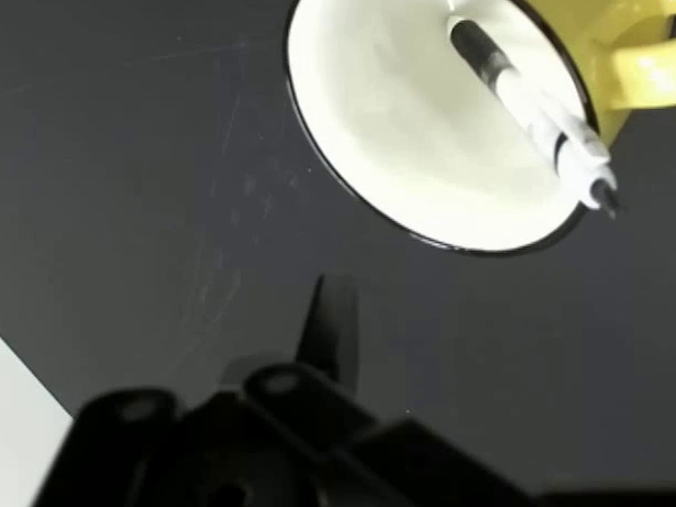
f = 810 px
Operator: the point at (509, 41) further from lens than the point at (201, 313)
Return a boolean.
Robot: False
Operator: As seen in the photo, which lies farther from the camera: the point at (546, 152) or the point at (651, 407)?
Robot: point at (651, 407)
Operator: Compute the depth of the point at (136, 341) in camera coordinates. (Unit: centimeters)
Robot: 68.6
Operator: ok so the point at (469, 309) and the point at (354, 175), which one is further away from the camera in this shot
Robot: point at (469, 309)
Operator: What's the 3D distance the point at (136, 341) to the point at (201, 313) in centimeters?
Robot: 12.5
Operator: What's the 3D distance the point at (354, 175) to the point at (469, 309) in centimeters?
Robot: 17.9
